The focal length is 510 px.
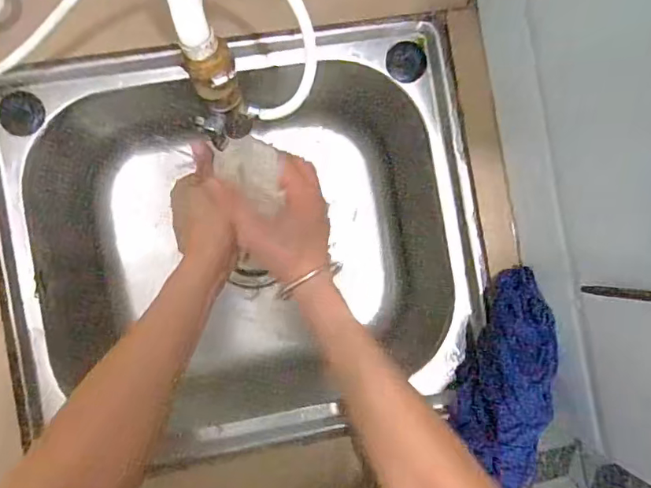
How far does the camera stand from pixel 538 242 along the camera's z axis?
46.0 centimetres

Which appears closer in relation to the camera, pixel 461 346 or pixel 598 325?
pixel 598 325

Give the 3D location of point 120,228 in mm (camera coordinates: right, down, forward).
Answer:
(-249, -19, 623)

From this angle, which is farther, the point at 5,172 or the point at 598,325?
the point at 5,172

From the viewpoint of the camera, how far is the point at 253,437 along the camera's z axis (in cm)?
48.7

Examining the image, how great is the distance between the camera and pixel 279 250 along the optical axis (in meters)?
0.43

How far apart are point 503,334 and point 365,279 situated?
0.23 meters

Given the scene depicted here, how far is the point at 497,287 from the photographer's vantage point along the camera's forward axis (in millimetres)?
487

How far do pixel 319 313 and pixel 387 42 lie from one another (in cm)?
27.3

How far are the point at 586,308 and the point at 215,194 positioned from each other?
0.32m

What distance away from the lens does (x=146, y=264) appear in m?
0.65

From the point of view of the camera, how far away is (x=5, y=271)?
1.497 feet

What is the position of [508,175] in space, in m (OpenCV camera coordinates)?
(0.175, -0.066, 0.490)

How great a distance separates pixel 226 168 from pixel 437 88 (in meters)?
0.22

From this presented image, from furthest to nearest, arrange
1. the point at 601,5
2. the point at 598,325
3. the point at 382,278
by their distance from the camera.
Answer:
1. the point at 382,278
2. the point at 598,325
3. the point at 601,5

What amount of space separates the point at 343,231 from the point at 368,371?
0.979 ft

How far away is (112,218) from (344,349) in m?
0.36

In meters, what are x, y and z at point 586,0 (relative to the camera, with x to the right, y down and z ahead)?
(0.173, -0.161, 0.340)

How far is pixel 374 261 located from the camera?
664mm

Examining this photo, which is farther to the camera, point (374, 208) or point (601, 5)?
point (374, 208)

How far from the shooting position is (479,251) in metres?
0.50

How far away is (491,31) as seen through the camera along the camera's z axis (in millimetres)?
483

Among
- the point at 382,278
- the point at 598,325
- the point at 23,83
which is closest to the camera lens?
the point at 598,325
